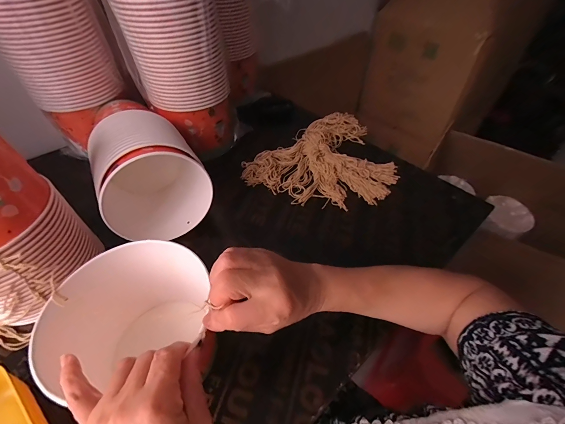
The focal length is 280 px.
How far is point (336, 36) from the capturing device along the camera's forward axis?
1.19 meters

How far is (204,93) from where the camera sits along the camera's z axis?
0.55 meters

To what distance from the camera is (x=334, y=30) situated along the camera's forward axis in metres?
1.17

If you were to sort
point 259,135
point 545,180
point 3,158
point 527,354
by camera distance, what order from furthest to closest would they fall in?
point 545,180, point 259,135, point 3,158, point 527,354

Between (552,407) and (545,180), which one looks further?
(545,180)

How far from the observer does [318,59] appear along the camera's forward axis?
1350 mm

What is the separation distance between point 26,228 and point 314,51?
1342 mm

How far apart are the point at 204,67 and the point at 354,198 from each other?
380mm

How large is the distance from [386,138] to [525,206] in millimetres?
664

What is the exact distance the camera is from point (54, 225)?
0.39 m

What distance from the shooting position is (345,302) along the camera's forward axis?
0.31 meters

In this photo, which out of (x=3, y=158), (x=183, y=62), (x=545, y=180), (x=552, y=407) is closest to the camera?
(x=552, y=407)

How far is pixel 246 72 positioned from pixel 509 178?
95.2cm

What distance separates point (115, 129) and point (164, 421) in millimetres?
449

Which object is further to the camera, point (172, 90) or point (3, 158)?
point (172, 90)

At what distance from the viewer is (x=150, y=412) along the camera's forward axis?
183 millimetres

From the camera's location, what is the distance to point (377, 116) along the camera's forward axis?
1386 mm

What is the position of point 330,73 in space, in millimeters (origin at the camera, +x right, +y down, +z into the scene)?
(237, -678, 1368)

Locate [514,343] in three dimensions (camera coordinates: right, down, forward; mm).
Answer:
(205, 116, 246)

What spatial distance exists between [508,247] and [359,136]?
0.43 meters

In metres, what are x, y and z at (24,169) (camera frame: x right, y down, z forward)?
(-0.326, -0.054, 0.353)

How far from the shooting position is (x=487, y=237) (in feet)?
2.15

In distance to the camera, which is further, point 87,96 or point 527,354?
point 87,96
